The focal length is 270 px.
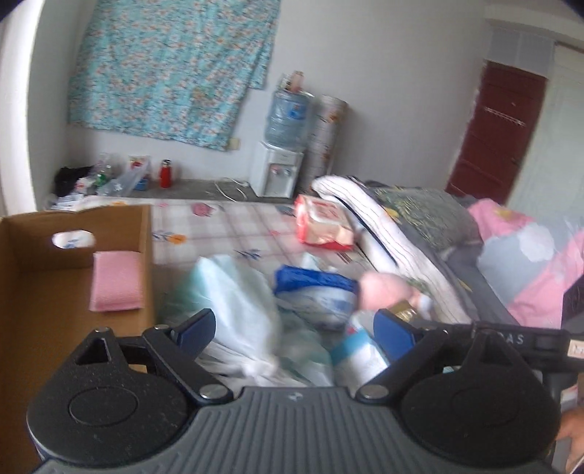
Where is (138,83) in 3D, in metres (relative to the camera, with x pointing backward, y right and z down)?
(-1.291, -0.993, -1.066)

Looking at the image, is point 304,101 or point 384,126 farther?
point 384,126

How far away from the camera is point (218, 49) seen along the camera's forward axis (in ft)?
4.467

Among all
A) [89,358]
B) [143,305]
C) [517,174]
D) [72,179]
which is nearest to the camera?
[89,358]

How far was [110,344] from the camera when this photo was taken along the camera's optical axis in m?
0.076

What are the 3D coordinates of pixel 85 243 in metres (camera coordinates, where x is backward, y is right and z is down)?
(-0.341, -0.333, -0.012)

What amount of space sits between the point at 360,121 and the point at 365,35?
2.431ft

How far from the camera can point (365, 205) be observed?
0.653 m

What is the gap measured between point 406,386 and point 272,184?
1869 millimetres

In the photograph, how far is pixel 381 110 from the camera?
6.535 feet

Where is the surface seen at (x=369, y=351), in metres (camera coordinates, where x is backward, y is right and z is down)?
(-0.309, 0.092, 0.123)

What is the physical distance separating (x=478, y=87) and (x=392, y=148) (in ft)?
4.717

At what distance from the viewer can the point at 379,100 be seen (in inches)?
75.84

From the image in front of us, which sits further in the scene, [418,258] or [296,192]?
[296,192]

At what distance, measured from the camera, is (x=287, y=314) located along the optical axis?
0.305 metres

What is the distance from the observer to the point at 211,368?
0.224 meters

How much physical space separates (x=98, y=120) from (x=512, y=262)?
2.135m

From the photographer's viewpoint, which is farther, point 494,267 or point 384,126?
point 384,126

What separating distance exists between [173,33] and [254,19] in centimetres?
53.2

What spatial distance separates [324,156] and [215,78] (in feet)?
3.171

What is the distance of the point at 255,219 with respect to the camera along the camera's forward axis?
0.633m

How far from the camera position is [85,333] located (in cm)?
27.6

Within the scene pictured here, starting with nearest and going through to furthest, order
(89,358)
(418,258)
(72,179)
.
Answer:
(89,358)
(418,258)
(72,179)
